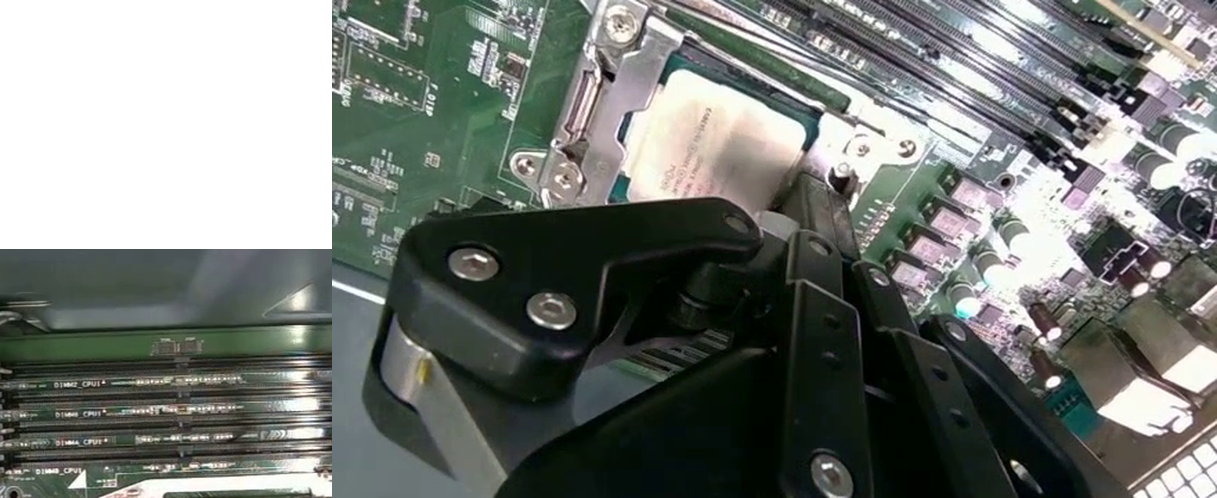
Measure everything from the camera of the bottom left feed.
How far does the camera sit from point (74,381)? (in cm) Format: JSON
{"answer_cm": 16.7}
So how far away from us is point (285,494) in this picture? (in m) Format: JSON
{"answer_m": 0.168}
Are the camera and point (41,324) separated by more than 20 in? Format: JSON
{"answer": false}
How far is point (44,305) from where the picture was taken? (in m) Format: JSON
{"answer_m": 0.145}
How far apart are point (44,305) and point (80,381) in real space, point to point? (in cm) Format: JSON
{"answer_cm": 3.3}
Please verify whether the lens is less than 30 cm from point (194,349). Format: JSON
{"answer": true}
